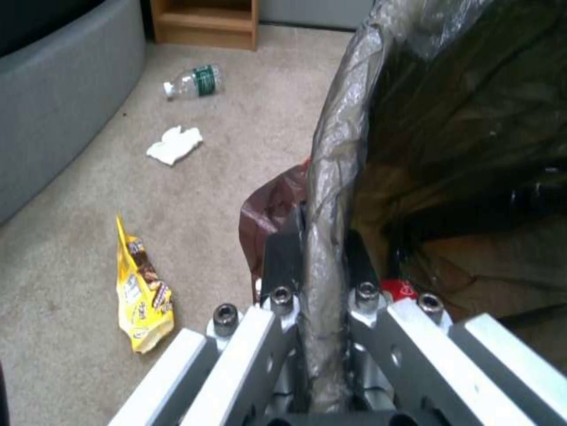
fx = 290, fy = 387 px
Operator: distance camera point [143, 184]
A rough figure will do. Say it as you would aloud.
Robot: Sixty-three centimetres
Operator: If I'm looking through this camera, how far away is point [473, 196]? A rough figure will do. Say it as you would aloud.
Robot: Twenty centimetres
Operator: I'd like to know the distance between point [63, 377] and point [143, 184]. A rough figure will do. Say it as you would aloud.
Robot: Thirty-two centimetres
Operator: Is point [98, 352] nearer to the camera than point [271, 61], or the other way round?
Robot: Point [98, 352]
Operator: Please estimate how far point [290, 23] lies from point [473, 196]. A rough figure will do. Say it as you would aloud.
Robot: One hundred thirty-three centimetres
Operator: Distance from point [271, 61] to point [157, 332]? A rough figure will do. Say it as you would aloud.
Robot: Eighty-nine centimetres
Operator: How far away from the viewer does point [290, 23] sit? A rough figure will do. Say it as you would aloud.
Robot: One hundred thirty-six centimetres
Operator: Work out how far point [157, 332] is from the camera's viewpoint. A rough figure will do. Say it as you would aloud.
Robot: Forty-two centimetres
